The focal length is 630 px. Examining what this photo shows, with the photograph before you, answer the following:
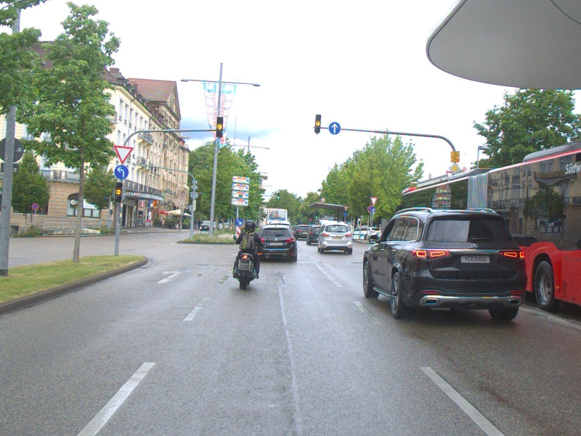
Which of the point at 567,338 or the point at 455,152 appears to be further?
the point at 455,152

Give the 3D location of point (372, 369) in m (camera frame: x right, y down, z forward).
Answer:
(0.88, 1.56, 6.85)

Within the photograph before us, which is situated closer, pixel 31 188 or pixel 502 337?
pixel 502 337

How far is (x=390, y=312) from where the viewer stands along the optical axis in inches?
440

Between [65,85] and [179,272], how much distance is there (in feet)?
22.4

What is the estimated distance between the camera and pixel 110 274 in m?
16.9

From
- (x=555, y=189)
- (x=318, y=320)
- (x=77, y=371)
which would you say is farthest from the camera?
(x=555, y=189)

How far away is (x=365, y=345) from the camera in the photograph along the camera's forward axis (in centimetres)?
798

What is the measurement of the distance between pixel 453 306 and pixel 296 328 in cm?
239

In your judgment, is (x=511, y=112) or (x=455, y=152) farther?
(x=511, y=112)

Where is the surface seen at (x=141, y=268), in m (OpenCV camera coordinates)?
(-4.97, 1.60, 21.20)

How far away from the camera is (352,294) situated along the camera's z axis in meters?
13.9

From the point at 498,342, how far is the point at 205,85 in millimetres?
44734

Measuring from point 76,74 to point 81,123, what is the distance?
2.26 meters

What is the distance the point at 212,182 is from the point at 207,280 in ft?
119

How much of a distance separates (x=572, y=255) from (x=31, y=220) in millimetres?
68351

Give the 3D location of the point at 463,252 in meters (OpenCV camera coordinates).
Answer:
(2.54, 0.48, 9.24)

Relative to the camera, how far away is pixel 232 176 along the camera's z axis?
177 feet

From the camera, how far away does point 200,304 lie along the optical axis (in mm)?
11910

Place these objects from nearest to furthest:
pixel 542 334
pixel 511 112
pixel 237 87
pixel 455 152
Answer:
pixel 542 334, pixel 455 152, pixel 511 112, pixel 237 87

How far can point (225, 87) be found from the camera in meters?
50.4

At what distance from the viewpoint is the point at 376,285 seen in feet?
42.8

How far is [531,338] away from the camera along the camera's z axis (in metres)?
8.70
